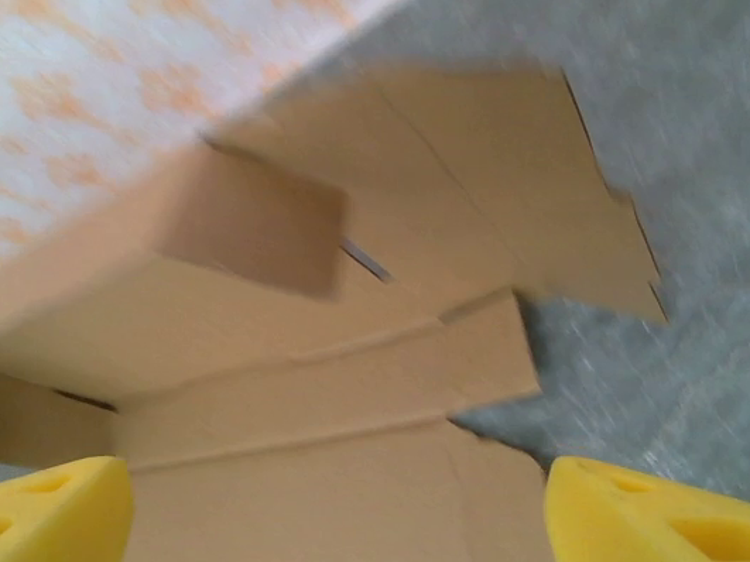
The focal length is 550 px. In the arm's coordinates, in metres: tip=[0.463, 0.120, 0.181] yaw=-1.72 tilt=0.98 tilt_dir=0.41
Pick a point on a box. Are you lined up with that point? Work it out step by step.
Box: pixel (276, 357)
Spot straight below the gripper: (600, 471)
Offset right in the image ≈ -0.173 m
Offset up in the image ≈ 0.064 m
Image right, in the arm's axes = (cos(yaw), sin(yaw)) = (cos(-1.72), sin(-1.72)) = (-0.149, -0.989)
Image up, in the arm's axes = (-sin(yaw), cos(yaw)) = (0.989, -0.149)
Move = offset right * image right + offset up * image up = -0.173 * (-0.149, -0.989) + 0.064 * (0.989, -0.149) = (0.089, 0.162) m
Target = tip + move = (0.463, 0.120) + (0.089, 0.162) = (0.552, 0.282) m
Length of the move = sqrt(0.089^2 + 0.162^2) = 0.185 m
Lined up (within 0.02 m)? 0.185 >= 0.02, so no
